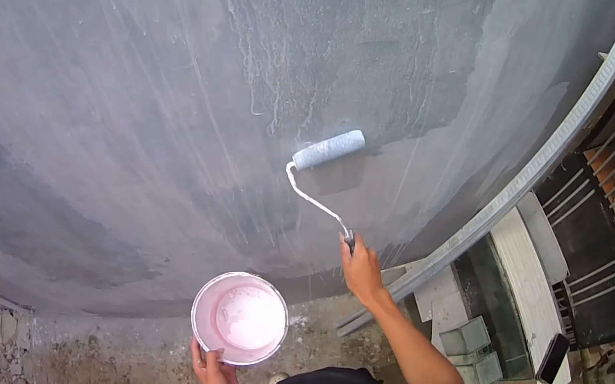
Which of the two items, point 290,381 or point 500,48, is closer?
point 500,48

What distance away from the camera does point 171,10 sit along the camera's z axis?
0.253m

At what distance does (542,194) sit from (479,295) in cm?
42.1

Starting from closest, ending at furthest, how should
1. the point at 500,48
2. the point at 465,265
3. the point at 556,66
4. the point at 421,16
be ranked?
the point at 421,16 < the point at 500,48 < the point at 556,66 < the point at 465,265

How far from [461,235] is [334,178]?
0.422 m

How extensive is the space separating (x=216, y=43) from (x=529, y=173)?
66.2cm

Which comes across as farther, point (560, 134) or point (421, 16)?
point (560, 134)

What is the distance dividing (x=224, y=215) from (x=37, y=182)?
395mm

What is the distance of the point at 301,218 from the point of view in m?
0.689

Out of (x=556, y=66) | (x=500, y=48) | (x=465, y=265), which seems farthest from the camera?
(x=465, y=265)

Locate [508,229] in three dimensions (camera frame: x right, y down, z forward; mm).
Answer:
(689, 141, 878)

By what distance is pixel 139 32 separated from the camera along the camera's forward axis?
10.27 inches

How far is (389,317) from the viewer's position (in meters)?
0.496

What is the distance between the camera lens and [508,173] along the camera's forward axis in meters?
0.753

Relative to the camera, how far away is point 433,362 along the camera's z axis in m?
0.407

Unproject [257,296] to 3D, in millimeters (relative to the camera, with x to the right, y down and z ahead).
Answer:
(-108, 235, 651)

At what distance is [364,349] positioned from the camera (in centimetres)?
132.4

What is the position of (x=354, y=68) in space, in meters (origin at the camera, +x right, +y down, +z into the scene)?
(0.064, -0.159, 0.373)

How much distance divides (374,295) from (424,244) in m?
0.628

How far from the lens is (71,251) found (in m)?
0.653

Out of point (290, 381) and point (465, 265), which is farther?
point (465, 265)

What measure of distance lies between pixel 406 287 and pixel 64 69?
3.369 feet

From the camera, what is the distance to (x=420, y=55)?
0.371m
